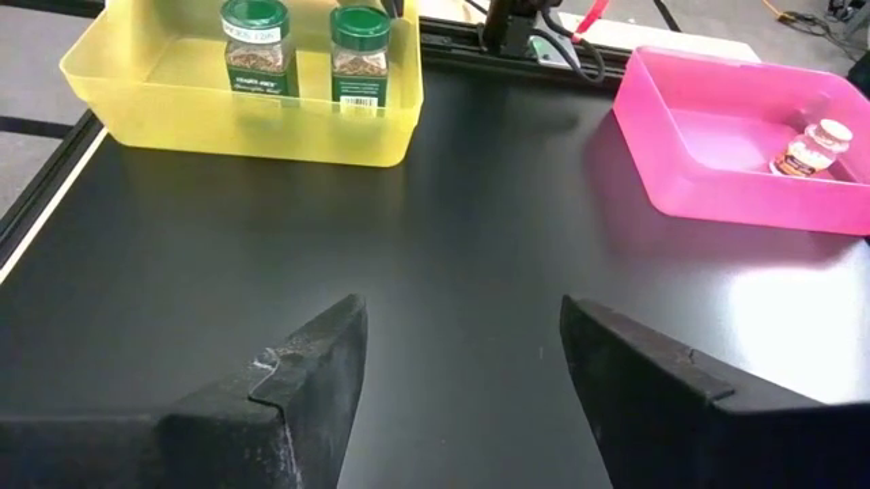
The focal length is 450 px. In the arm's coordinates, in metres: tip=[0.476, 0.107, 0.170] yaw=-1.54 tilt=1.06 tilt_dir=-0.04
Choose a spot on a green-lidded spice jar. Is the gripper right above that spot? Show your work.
Green-lidded spice jar: pixel (261, 49)
Where the gripper would land: (410, 477)
Gap right in the image ≈ -0.122 m
Gap up in the image ≈ 0.240 m
Image right, in the arm's axes = (cos(yaw), sin(yaw)) = (cos(-1.54), sin(-1.54)) = (0.031, -1.000)
Image up, in the arm's axes = (-sin(yaw), cos(yaw)) = (1.000, 0.031)
Move = gap right × image right + gap up × image up = -0.122 × (0.031, -1.000) + 0.240 × (1.000, 0.031) = (0.236, 0.129) m
Target = tip + move = (0.476, 0.107) + (0.236, 0.129) = (0.712, 0.236) m
Length of the move = √(0.236² + 0.129²) = 0.269 m
Lined up (within 0.02 m)? 0.269 ≥ 0.02, so no
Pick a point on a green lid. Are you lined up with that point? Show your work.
Green lid: pixel (360, 22)
Where the gripper would land: (410, 477)
Gap right in the image ≈ -0.057 m
Gap up in the image ≈ 0.268 m
Image right, in the arm's axes = (cos(yaw), sin(yaw)) = (cos(-1.54), sin(-1.54)) = (0.031, -1.000)
Image up, in the arm's axes = (-sin(yaw), cos(yaw)) = (1.000, 0.031)
Move = gap right × image right + gap up × image up = -0.057 × (0.031, -1.000) + 0.268 × (1.000, 0.031) = (0.266, 0.065) m
Target = tip + move = (0.476, 0.107) + (0.266, 0.065) = (0.742, 0.172) m
Length of the move = √(0.266² + 0.065²) = 0.274 m
Lined up (within 0.02 m)? 0.274 ≥ 0.02, so no
